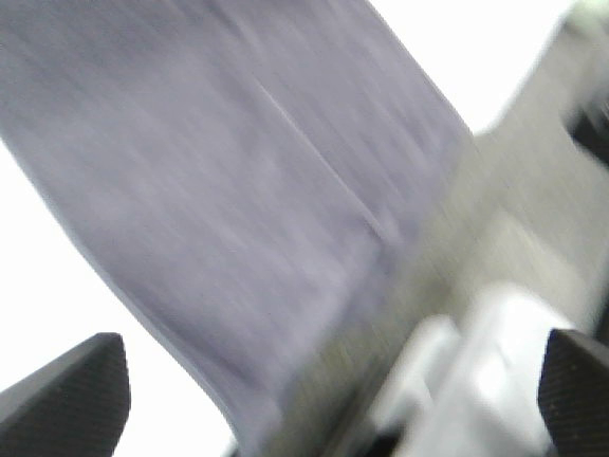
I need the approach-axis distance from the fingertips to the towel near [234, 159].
~27.9 centimetres.
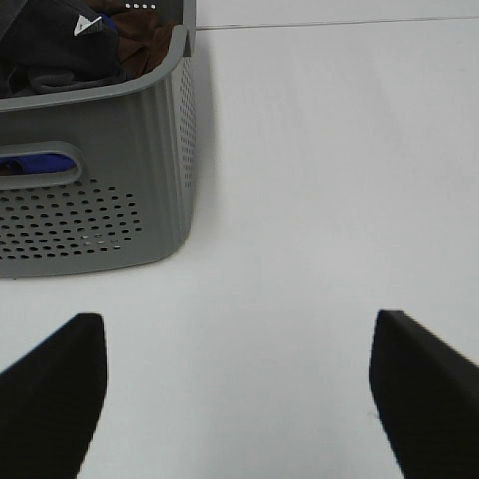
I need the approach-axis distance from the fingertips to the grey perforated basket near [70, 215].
~23.6 centimetres.
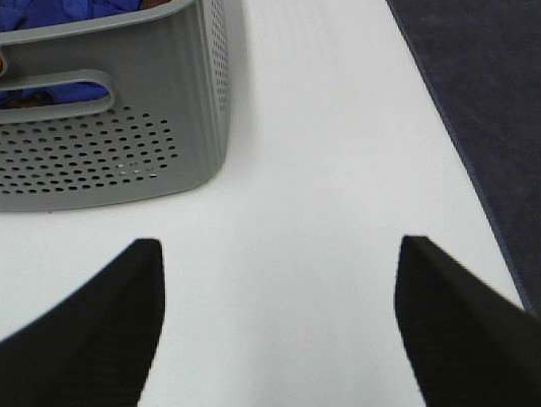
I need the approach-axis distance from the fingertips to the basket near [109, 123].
~22.3 centimetres.
